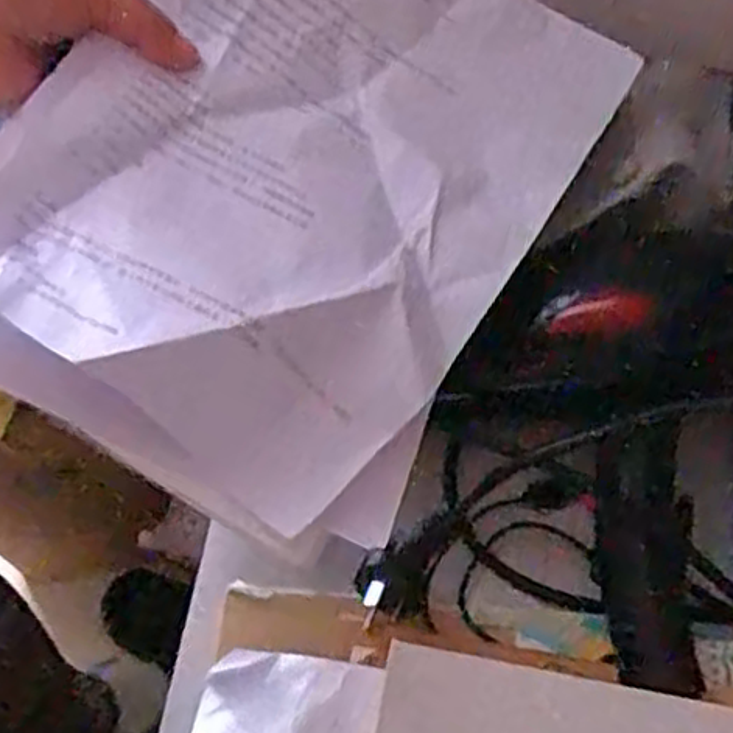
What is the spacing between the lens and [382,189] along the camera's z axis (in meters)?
0.44

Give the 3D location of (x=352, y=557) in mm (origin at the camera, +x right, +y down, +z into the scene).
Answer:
(-7, 95, 481)

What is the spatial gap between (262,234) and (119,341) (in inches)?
3.33

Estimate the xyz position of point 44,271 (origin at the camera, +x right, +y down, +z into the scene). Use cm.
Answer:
(-12.4, -3.7, 37.0)

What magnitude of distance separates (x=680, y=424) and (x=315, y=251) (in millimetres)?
190

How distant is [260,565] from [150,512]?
1.861 ft

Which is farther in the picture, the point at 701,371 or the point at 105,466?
the point at 105,466

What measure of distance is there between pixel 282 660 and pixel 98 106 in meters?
0.26

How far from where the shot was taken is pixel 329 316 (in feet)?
1.32

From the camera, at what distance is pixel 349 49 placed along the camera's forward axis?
1.501ft

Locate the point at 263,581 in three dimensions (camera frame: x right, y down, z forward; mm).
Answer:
(-51, 106, 479)

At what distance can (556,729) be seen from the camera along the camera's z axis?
16.44 inches

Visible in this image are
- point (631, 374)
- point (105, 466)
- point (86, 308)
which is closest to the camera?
point (86, 308)

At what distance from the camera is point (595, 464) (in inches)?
18.56

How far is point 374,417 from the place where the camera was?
420 mm

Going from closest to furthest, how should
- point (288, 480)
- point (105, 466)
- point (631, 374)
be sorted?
point (288, 480)
point (631, 374)
point (105, 466)

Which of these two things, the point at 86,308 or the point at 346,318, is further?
the point at 346,318

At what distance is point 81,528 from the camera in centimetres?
102.1

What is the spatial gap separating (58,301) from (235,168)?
104 millimetres

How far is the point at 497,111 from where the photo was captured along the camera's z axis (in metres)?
0.47

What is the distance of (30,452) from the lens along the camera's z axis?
1.00m

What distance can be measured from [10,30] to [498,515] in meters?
0.32
